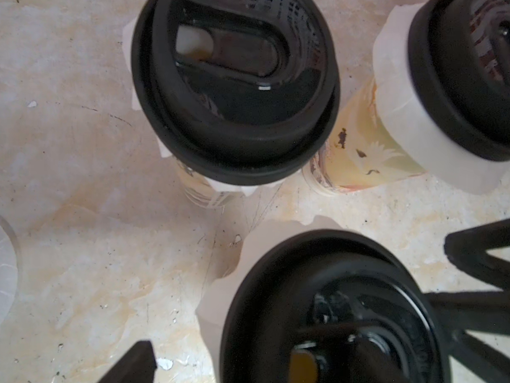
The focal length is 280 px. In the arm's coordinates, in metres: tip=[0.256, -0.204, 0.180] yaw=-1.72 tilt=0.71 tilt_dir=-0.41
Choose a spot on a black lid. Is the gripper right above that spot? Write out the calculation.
Black lid: at (331, 338)
Going straight down, the gripper lands at: (250, 355)
Gap right in the picture ≈ 0.023 m
Gap up in the picture ≈ 0.007 m
Picture right, in the arm's axes = (cos(yaw), sin(yaw)) = (cos(-1.72), sin(-1.72)) = (-0.149, -0.989)
Picture up, in the arm's axes = (-sin(yaw), cos(yaw)) = (0.989, -0.149)
Move = gap right × picture right + gap up × picture up = 0.023 × (-0.149, -0.989) + 0.007 × (0.989, -0.149) = (0.003, -0.024) m
New position = tip + move = (0.256, -0.204) + (0.003, -0.024) = (0.259, -0.228) m
Distance to move = √(0.003² + (-0.024)²) = 0.024 m
Lined up (within 0.02 m)? 0.024 ≥ 0.02, so no
